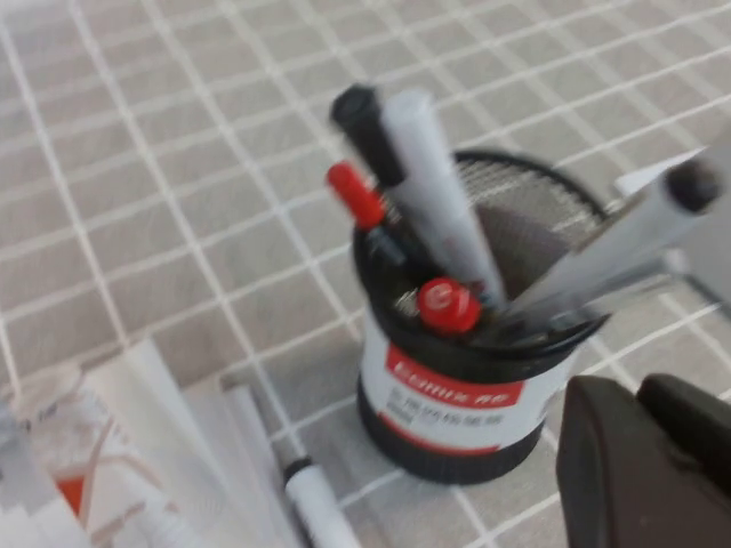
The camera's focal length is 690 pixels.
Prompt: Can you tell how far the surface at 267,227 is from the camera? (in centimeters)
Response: ~36.5 cm

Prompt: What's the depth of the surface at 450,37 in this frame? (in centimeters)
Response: ~47.4 cm

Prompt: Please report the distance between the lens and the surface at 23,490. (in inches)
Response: ~8.8 in

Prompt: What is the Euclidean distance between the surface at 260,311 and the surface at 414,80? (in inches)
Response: ~7.9 in

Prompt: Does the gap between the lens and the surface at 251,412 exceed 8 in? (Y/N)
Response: Y

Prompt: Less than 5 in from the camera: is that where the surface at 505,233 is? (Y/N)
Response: N

